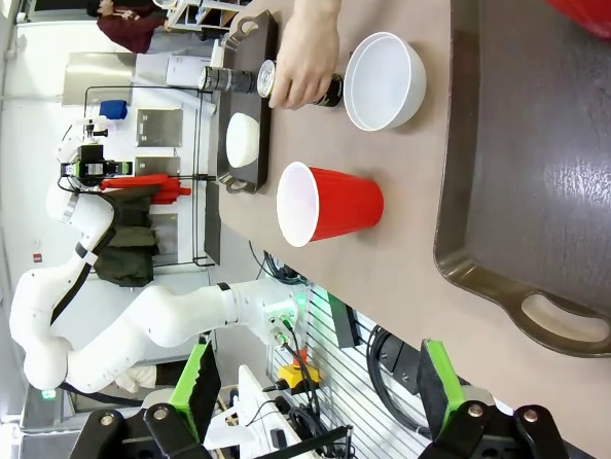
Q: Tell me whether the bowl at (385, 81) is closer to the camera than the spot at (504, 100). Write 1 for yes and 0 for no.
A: 0
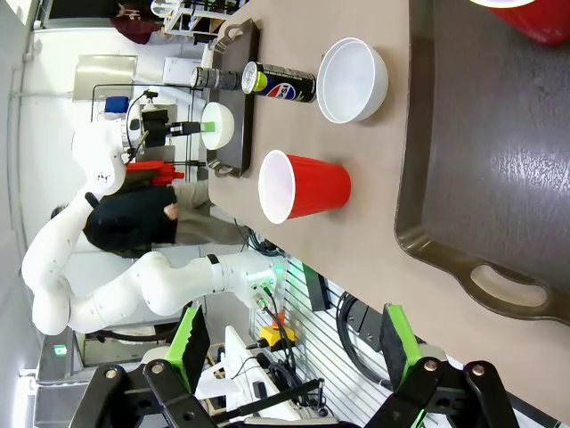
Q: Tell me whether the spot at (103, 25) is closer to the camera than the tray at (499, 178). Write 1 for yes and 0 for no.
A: 0
